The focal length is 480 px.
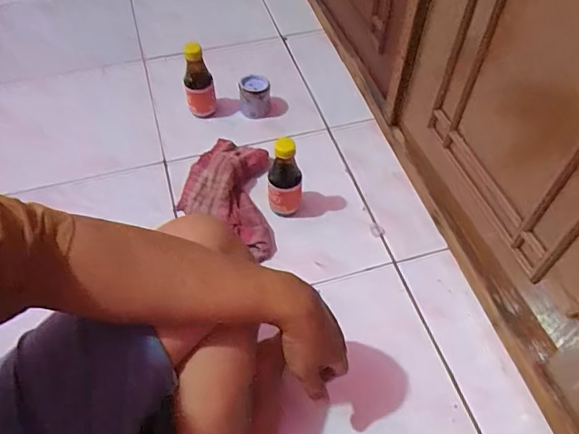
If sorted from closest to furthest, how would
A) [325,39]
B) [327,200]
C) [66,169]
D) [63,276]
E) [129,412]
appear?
[63,276], [129,412], [327,200], [66,169], [325,39]

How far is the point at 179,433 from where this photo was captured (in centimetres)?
45.8

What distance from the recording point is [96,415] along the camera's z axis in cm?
44.8

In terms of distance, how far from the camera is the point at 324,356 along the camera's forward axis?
50.0cm

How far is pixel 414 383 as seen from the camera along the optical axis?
62.8 cm

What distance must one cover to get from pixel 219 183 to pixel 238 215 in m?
0.07

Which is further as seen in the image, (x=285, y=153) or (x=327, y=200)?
(x=327, y=200)

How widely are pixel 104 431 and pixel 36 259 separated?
0.18m

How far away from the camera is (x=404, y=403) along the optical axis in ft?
2.02

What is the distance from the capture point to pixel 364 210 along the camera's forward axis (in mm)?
801

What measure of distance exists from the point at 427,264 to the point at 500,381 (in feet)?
0.61

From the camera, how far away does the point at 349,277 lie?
0.71 meters

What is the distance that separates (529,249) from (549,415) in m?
0.20

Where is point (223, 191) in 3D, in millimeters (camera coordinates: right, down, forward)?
(-108, -41, 791)

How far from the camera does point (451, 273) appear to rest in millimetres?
718

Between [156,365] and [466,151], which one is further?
[466,151]

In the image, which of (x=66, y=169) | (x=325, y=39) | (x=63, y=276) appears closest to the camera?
(x=63, y=276)

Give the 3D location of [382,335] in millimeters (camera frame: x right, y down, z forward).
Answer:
(127, 163, 662)

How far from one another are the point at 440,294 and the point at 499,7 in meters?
0.39

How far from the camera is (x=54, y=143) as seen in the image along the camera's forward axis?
3.301 feet

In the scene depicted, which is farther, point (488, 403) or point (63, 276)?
point (488, 403)

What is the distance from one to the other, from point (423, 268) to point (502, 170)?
22.6 cm

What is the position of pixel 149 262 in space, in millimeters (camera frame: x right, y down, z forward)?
(-127, 41, 439)
